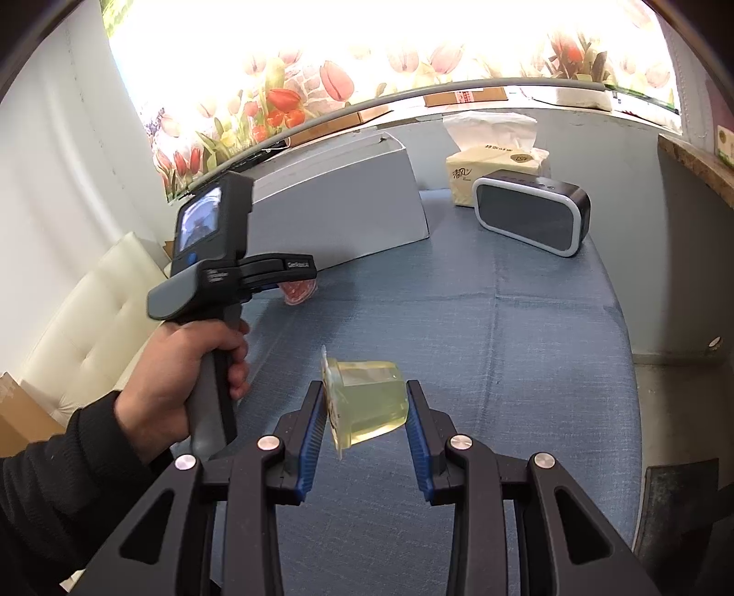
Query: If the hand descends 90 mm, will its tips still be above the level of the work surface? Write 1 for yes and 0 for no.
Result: 0.
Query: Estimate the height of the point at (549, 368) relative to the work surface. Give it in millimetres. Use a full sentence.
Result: The point at (549, 368) is 0 mm above the work surface.
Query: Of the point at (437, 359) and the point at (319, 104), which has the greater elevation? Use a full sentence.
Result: Of the point at (437, 359) and the point at (319, 104), the point at (319, 104) is higher.
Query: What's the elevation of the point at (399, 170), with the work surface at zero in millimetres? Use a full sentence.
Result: Relative to the work surface, the height of the point at (399, 170) is 95 mm.
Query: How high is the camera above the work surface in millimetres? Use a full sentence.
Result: The lens's height over the work surface is 181 mm.
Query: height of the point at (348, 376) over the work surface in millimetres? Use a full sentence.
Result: The point at (348, 376) is 95 mm above the work surface.
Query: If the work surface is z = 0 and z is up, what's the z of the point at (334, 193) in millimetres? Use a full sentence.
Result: Relative to the work surface, the height of the point at (334, 193) is 93 mm.
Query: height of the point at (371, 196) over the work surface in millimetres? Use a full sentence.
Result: Measured up from the work surface, the point at (371, 196) is at 75 mm.
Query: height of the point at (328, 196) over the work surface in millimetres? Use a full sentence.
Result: Relative to the work surface, the height of the point at (328, 196) is 92 mm.
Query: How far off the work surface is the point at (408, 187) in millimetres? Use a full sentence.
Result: The point at (408, 187) is 72 mm above the work surface.
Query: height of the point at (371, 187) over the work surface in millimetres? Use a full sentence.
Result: Measured up from the work surface, the point at (371, 187) is at 85 mm.
